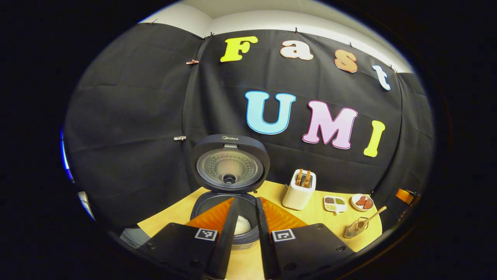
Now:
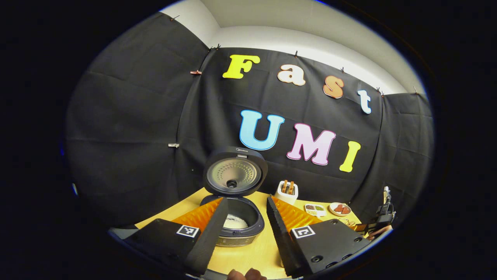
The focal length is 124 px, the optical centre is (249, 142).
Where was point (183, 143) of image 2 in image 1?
[189, 134]
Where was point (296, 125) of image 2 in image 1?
[310, 103]
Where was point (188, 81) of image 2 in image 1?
[185, 71]
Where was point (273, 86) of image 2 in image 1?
[278, 63]
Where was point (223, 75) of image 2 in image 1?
[220, 60]
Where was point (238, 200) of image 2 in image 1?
[240, 197]
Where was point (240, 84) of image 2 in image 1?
[240, 66]
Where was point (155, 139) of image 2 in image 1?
[160, 134]
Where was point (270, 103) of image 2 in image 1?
[277, 81]
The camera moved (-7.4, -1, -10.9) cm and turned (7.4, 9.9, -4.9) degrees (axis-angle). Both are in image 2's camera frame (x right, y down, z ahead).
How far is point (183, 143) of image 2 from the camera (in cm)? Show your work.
In image 1: (189, 134)
Lens distortion: too large to triangulate
Depth by eye ≈ 93.7 cm
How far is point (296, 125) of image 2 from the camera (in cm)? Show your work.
In image 1: (310, 103)
Lens distortion: too large to triangulate
Depth by eye ≈ 86.3 cm
